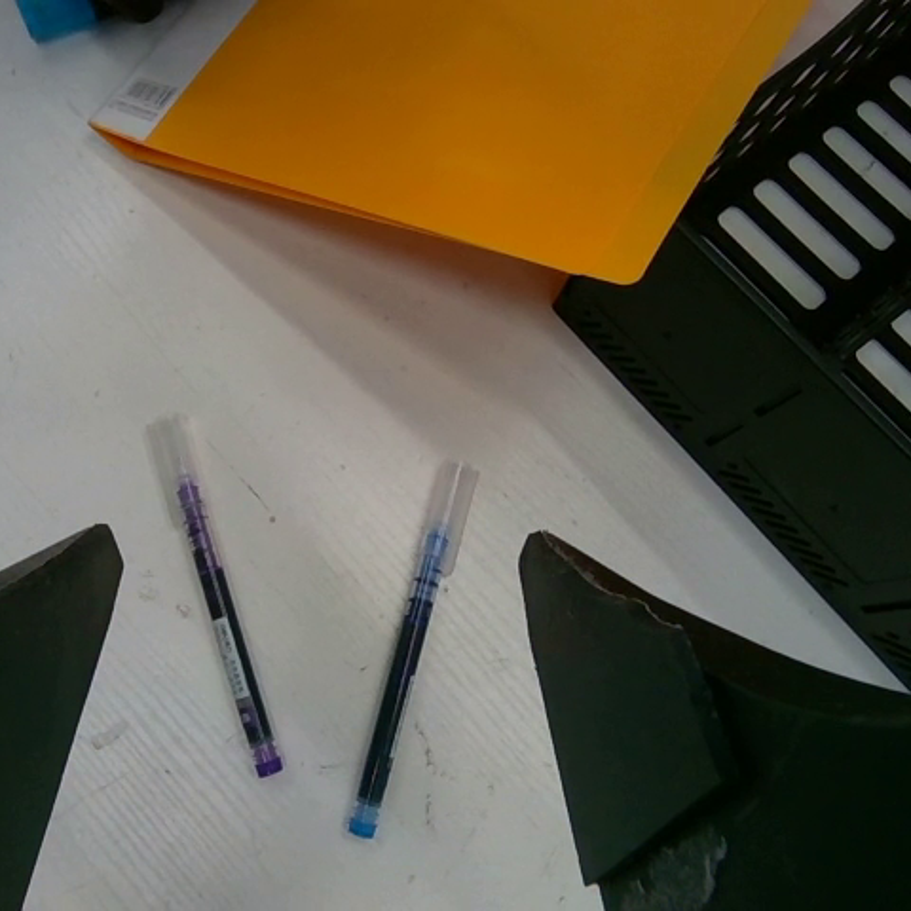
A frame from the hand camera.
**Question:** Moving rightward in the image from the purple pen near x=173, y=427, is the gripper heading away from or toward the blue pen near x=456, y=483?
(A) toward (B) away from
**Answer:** (A)

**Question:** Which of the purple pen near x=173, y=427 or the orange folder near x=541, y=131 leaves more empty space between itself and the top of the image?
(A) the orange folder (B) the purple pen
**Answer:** (B)

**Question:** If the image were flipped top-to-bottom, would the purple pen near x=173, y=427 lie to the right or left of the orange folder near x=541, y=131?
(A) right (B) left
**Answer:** (B)

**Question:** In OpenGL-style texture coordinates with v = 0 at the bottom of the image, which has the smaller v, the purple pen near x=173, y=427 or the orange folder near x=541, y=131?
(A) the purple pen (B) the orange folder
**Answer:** (A)

